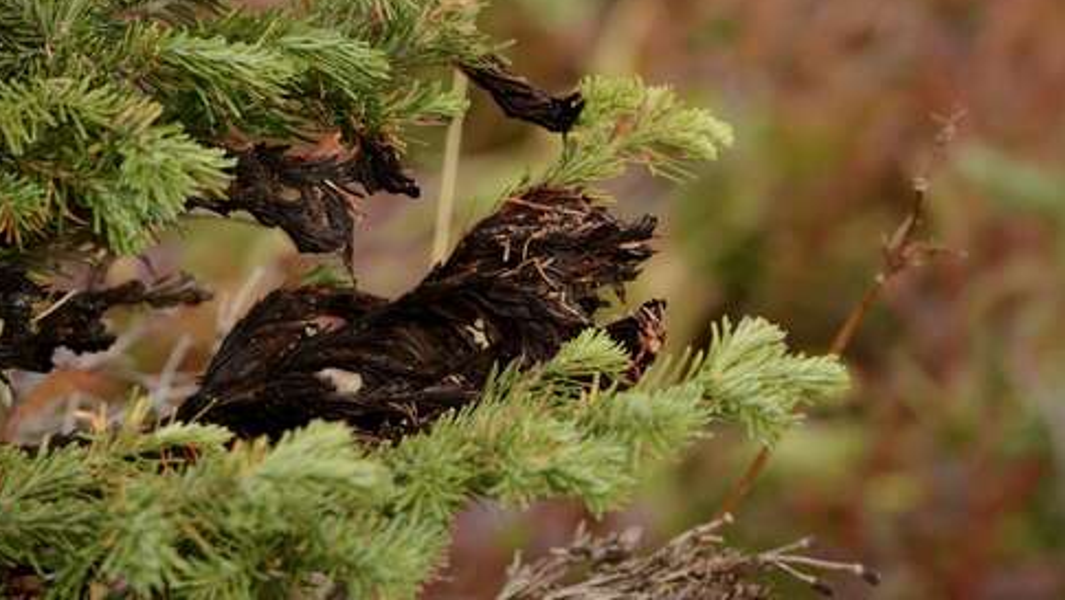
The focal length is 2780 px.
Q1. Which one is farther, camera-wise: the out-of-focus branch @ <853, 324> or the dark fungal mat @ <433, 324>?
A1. That's the out-of-focus branch.

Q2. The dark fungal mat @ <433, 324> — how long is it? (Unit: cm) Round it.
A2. Maybe 17 cm.

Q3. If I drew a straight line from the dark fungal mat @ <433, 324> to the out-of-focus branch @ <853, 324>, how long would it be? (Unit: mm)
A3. Around 277 mm, point to point.

